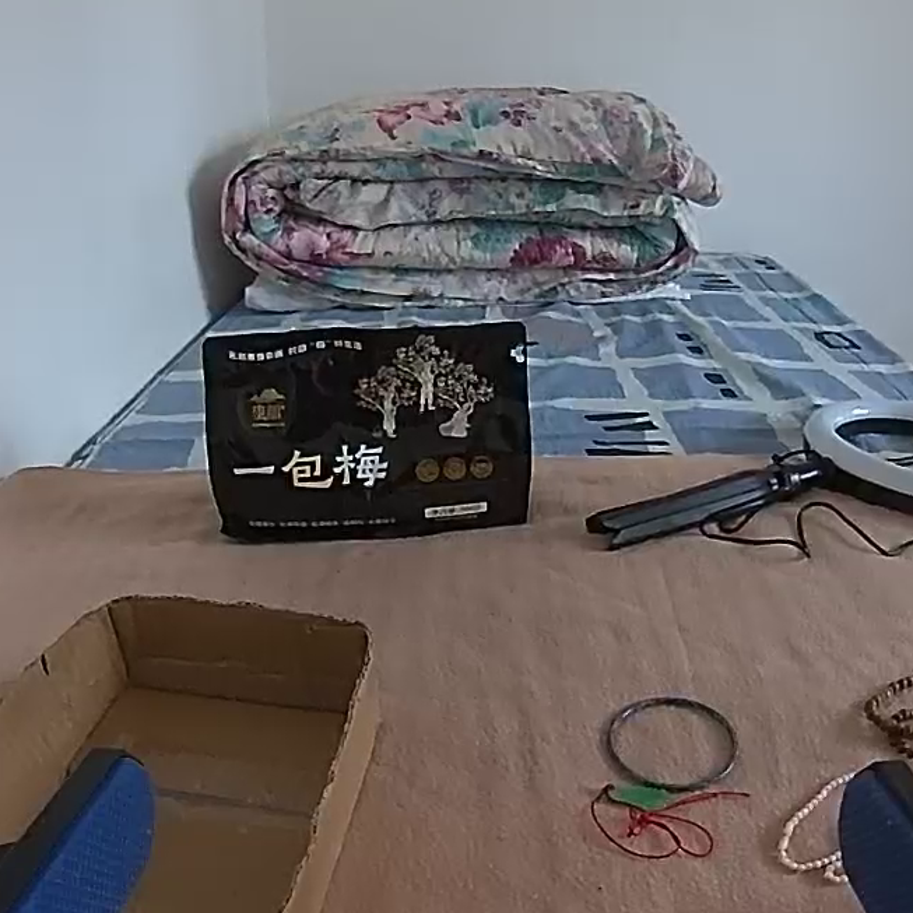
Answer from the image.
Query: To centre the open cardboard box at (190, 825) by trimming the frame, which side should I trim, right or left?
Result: Right
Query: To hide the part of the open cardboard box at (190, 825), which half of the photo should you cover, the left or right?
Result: Left
